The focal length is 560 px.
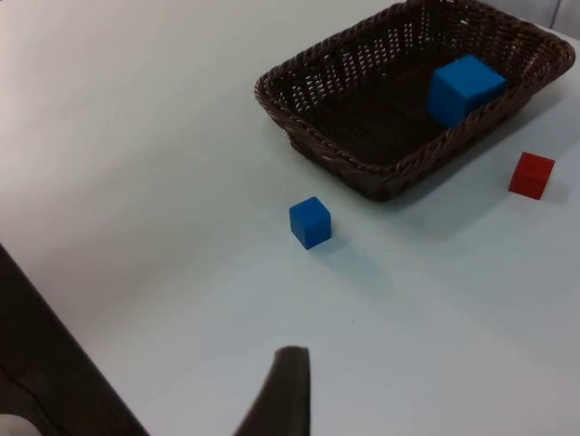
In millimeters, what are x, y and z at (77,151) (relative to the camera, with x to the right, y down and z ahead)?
(-227, -70, 611)

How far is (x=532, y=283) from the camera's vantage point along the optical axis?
474 millimetres

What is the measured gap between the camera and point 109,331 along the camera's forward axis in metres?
0.457

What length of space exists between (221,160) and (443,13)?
12.39 inches

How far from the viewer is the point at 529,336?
440 mm

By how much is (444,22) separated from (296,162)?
0.258 metres

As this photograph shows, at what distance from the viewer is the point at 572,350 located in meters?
0.431

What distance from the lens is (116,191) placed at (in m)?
0.568

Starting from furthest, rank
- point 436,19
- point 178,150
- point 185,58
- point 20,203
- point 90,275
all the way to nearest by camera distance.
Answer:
1. point 185,58
2. point 436,19
3. point 178,150
4. point 20,203
5. point 90,275

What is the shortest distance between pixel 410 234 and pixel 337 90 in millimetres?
199

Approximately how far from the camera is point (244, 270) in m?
0.494

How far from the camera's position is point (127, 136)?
62.6 centimetres

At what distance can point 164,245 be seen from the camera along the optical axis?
1.695ft

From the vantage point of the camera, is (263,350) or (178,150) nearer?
(263,350)

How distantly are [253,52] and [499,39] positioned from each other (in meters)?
0.293

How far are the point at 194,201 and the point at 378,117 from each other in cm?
21.7

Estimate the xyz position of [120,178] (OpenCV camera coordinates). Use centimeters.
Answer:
(-17.3, -4.0, 57.9)

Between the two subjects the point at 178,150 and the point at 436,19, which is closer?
the point at 178,150

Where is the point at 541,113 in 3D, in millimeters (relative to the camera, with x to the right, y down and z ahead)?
(273, -113, 623)

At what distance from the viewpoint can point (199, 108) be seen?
2.151 ft

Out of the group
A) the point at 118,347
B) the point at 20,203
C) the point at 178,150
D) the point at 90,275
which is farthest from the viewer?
the point at 178,150

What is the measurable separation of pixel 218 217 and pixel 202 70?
0.251 metres

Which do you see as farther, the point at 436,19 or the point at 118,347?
the point at 436,19
